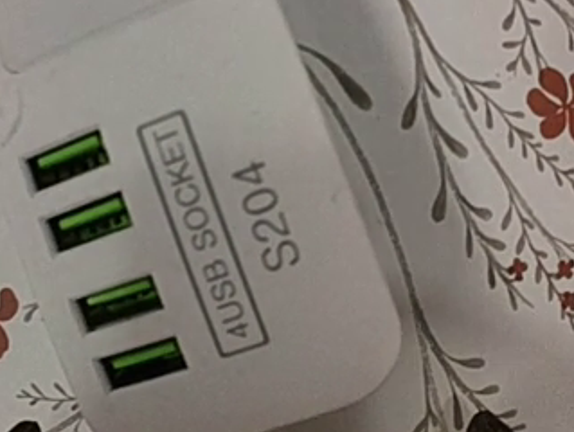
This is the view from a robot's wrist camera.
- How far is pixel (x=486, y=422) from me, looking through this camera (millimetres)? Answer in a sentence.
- The estimated depth of pixel (x=486, y=422) from the camera is 93mm.
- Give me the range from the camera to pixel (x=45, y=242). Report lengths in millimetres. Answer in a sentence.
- Seen from the camera, pixel (x=45, y=242) lies at a depth of 84mm.
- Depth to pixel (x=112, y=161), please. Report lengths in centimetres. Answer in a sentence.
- Relative to the camera, pixel (x=112, y=161) sits at a depth of 8.3cm.
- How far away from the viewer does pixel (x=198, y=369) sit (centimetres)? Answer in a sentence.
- Pixel (x=198, y=369) appears at a camera distance of 8.4cm.
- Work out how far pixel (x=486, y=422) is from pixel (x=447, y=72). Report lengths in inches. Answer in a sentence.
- Measured point to point, pixel (x=486, y=422) and pixel (x=447, y=72) are 2.4in apart.
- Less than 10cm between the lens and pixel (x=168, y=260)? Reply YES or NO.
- YES
